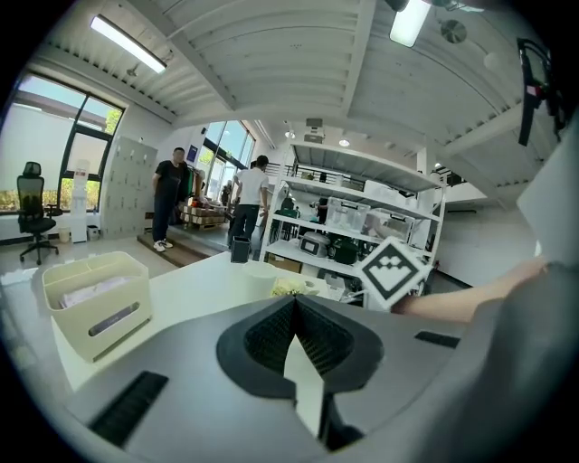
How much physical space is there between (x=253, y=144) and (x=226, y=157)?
2.171m

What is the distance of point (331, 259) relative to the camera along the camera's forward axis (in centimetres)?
144.7

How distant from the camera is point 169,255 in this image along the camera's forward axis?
5.262 ft

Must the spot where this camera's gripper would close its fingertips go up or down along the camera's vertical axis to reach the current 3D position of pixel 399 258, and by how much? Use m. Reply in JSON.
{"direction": "up", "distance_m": 0.021}

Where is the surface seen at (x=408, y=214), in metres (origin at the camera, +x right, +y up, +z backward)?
(1.410, 0.180, -1.349)

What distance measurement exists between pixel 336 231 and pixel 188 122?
11.715ft

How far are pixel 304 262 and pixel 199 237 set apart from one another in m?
1.960

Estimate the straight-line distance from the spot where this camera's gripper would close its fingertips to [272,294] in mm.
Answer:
333

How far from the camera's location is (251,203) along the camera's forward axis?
77.93 inches

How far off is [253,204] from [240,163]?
4.561 metres

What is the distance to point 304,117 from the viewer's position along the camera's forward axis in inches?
68.13

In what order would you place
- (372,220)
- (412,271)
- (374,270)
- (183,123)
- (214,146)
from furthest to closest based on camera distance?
(214,146) > (183,123) > (372,220) > (374,270) > (412,271)

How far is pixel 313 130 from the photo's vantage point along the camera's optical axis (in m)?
1.459

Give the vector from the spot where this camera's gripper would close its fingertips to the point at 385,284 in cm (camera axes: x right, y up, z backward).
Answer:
(9.6, -0.8, -1.8)

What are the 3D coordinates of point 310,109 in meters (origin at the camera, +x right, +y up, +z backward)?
(0.286, 1.808, -1.654)

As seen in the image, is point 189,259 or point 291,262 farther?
point 189,259

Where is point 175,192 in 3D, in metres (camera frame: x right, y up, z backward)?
(-1.830, 0.590, -1.717)

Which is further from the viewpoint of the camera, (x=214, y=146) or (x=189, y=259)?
(x=214, y=146)

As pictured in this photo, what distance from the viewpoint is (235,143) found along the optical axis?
478.4 centimetres

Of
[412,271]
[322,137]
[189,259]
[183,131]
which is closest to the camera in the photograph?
[412,271]

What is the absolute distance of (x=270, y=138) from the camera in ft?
20.649

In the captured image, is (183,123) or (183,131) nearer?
(183,123)

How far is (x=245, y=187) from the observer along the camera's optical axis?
1936 mm

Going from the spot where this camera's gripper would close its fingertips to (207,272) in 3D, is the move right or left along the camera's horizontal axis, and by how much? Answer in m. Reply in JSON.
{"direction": "left", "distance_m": 0.344}

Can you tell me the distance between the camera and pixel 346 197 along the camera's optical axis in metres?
1.509

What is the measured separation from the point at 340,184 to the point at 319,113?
4.092 feet

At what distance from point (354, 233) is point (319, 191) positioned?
24.98 inches
